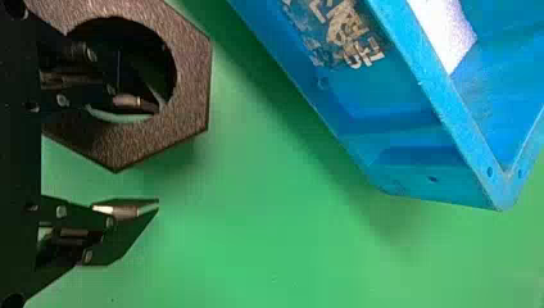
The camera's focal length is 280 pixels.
- closer to viewer the spot at <246, 276> vs the worn label @ <340, 32>: The worn label @ <340, 32>
- closer to viewer the spot at <167, 220> vs the spot at <297, 222>: The spot at <167, 220>
- line length the spot at <258, 118> to the worn label @ <340, 32>: 3 in
- the spot at <285, 75> range from camera: 9 in
